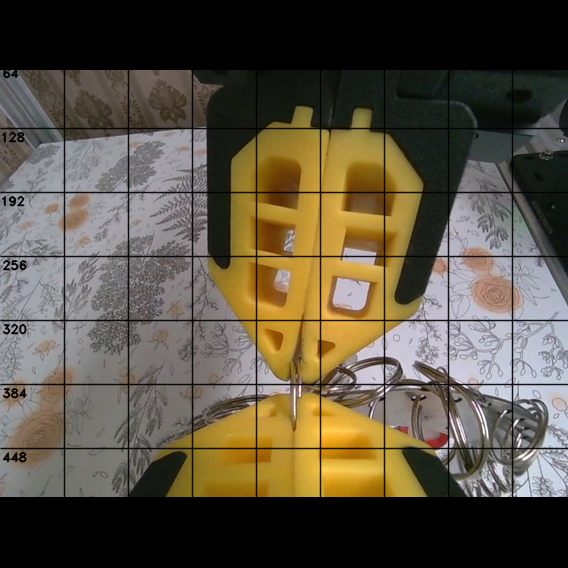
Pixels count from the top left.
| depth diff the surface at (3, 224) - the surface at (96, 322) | 12.9 cm. |
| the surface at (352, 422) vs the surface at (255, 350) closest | The surface at (352, 422). |
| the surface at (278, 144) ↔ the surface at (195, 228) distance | 35.7 cm. |
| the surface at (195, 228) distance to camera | 41.0 cm. |
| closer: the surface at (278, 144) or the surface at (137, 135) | The surface at (278, 144). |
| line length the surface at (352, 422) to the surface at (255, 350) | 23.1 cm. |
